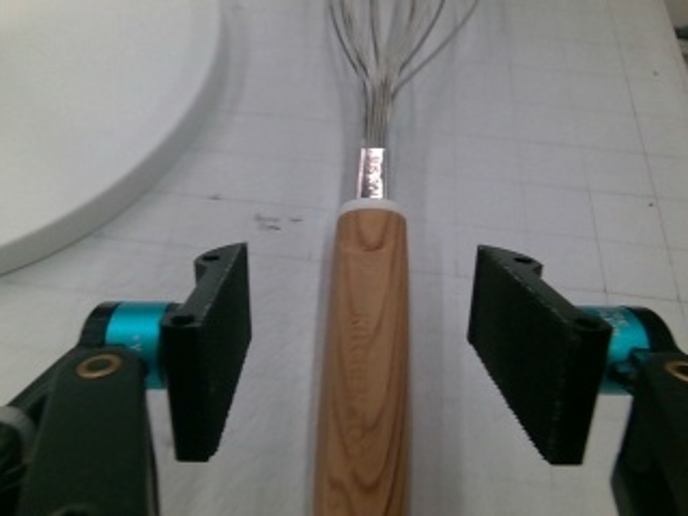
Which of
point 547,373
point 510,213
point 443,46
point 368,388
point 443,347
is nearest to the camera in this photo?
point 547,373

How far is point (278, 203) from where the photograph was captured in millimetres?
164

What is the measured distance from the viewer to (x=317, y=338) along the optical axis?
0.14 m

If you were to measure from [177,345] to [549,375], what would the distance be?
59 mm

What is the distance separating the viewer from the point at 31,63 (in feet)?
0.56

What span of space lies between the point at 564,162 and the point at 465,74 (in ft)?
0.18

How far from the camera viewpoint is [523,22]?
21.4cm

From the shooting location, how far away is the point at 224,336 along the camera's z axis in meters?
0.08

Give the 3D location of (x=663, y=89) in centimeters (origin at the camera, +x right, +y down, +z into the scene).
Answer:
(13.3, -7.0, 20.1)

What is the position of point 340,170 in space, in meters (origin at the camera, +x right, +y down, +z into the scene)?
(-0.002, -0.032, 0.172)

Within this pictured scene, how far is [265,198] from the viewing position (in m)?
0.17

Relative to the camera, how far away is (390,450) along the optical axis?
4.51 inches

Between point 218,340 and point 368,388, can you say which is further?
point 368,388

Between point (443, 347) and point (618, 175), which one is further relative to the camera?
point (618, 175)

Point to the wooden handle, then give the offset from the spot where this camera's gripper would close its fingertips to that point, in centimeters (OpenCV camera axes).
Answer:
[366,323], offset (0.3, 1.0, 1.1)

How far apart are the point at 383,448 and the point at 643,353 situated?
61 millimetres

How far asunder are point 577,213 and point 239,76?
0.14 m

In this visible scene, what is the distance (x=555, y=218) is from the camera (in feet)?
0.56
